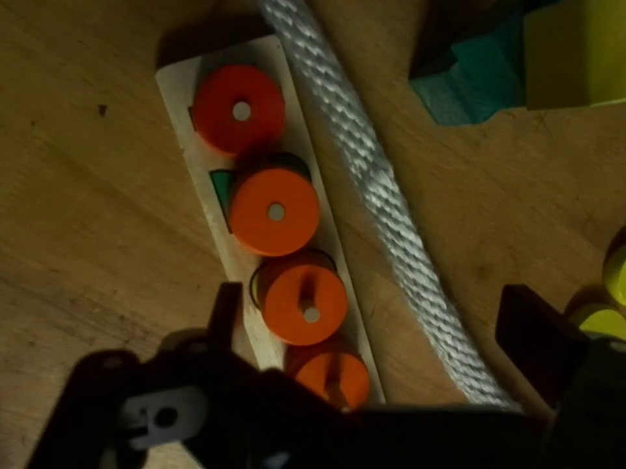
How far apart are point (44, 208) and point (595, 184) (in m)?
0.269

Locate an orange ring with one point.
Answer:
(271,237)

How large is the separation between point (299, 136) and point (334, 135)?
0.056ft

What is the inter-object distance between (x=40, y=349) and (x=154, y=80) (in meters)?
0.129

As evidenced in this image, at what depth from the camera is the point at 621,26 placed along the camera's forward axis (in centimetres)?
14.2

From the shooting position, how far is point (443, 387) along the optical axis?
261 millimetres

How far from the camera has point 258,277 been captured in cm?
20.6

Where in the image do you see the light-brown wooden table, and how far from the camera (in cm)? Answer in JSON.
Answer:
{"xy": [60, 182], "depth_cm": 19.5}

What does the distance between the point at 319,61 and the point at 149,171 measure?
86 millimetres

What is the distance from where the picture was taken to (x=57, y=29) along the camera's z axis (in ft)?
0.607

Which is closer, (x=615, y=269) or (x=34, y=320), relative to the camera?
(x=34, y=320)

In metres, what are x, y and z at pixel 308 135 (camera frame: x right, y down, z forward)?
(-0.002, -0.043, 0.206)

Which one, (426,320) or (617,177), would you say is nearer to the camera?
(426,320)

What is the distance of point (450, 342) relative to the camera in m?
0.240

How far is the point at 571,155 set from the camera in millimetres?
254

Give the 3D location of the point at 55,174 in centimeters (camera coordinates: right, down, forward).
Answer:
(-10.8, -2.5, 19.4)

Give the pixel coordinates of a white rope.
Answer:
(385, 189)

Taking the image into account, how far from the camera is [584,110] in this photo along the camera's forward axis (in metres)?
0.250

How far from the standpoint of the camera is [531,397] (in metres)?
0.277

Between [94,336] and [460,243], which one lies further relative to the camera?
[460,243]
